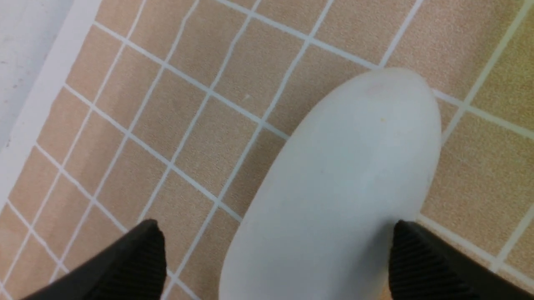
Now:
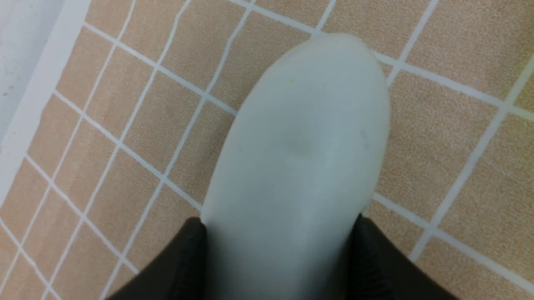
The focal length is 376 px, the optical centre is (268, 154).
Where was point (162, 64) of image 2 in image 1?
[169, 62]
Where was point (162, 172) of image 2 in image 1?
[169, 159]
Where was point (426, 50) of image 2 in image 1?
[401, 58]
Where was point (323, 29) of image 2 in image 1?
[315, 36]
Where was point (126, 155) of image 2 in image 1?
[135, 144]
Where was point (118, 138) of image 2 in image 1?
[127, 128]
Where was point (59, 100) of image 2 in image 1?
[69, 93]
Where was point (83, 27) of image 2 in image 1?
[93, 26]
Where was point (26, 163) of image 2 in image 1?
[36, 151]
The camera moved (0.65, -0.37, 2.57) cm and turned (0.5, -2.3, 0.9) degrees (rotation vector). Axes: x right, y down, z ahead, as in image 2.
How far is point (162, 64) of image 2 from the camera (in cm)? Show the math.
Same point in image 1: (169, 62)
Lens distortion: small
Corrected for the turn = (169, 62) rotated by (-0.5, 2.3, -0.9) degrees = (184, 68)
Disparity in x = 184 − 162 = 22 px
Pixels from centre = 184 − 268 = -84 px
Depth = (focal length × move right − pixels from centre × move ahead) / disparity = (376 × 0.65 − (-84) × 2.57) / 22 = (244.4 − (-215.88)) / 22 = 460.28 / 22 = 20.9 cm
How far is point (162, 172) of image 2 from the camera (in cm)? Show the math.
Same point in image 1: (169, 159)
Lens distortion: small
Corrected for the turn = (169, 159) rotated by (-0.5, 2.3, -0.9) degrees = (185, 164)
Disparity in x = 185 − 162 = 23 px
Pixels from centre = 185 − 268 = -83 px
Depth = (focal length × move right − pixels from centre × move ahead) / disparity = (376 × 0.65 − (-83) × 2.57) / 23 = (244.4 − (-213.31)) / 23 = 457.71 / 23 = 19.9 cm
